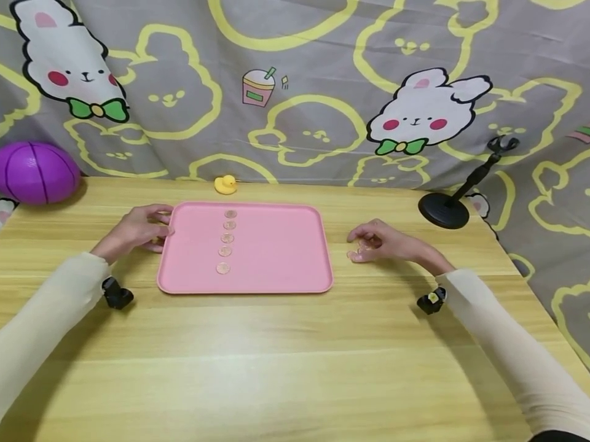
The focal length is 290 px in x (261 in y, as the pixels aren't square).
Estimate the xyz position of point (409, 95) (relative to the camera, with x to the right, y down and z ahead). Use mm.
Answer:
(206, -254, 534)

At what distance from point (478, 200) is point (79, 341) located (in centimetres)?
86.1

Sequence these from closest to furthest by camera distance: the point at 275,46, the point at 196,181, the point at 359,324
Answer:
the point at 275,46
the point at 359,324
the point at 196,181

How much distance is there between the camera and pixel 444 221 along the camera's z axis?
2.209 feet

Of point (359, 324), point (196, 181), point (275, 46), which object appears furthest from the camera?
point (196, 181)

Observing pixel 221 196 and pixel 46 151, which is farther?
pixel 221 196

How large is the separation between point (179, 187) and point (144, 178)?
3.15 inches

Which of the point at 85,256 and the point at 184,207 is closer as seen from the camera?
the point at 85,256

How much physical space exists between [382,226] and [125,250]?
0.450m

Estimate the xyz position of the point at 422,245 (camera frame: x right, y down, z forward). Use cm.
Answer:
(21.2, 4.5, 49.1)

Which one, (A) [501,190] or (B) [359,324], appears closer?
(B) [359,324]

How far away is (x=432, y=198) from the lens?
70.6 cm

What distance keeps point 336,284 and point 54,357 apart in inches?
17.46

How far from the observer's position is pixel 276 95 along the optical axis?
0.491 m

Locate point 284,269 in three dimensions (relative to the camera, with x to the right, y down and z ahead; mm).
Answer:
(-20, 99, 524)

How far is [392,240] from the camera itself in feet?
1.715

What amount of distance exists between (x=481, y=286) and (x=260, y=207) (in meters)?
0.413

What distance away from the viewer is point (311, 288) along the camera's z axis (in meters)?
0.508

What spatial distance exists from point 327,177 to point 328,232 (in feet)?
0.522

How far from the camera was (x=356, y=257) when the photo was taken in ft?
1.859

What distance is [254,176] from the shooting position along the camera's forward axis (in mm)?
649

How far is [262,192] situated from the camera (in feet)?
2.152

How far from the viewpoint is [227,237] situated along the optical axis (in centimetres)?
55.0
